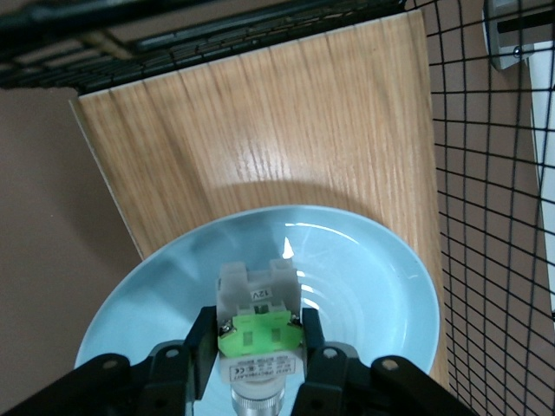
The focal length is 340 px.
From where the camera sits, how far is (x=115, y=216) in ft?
0.972

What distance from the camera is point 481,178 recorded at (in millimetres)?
387

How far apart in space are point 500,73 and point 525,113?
60mm

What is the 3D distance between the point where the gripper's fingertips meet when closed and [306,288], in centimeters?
3.6

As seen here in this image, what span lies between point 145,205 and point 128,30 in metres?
0.096

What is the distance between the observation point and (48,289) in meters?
0.302

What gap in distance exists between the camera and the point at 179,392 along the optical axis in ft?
0.298

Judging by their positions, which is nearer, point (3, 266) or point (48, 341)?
point (3, 266)

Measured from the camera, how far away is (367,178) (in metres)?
0.170

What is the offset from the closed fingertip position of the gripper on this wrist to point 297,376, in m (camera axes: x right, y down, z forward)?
(0.021, 0.034, 0.032)

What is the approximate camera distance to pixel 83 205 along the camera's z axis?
11.29 inches

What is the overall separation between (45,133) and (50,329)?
18.5 cm

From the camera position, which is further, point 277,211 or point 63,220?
point 63,220

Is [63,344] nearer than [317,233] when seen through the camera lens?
No

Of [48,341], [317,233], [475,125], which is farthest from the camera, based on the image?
[475,125]

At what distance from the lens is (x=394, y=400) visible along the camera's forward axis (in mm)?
98

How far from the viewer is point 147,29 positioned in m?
0.067

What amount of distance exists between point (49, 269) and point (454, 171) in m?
0.420

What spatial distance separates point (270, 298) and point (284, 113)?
0.081m

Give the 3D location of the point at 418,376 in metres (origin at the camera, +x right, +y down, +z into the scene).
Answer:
(0.043, 0.051, 0.103)

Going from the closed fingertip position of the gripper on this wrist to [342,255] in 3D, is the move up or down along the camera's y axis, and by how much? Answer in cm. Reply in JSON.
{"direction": "up", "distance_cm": 4.0}

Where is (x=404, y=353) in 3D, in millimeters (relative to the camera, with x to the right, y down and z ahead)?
(75, 85, 201)

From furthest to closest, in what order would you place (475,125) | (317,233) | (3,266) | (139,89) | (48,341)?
(475,125)
(48,341)
(3,266)
(317,233)
(139,89)

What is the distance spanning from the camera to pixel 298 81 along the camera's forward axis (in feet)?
0.477

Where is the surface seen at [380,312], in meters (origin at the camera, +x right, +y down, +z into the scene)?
(0.058, 0.058, 0.194)

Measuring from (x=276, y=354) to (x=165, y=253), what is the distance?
0.205 feet

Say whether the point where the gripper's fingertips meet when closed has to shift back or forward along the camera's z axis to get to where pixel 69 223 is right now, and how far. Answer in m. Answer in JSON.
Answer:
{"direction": "forward", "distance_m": 0.124}
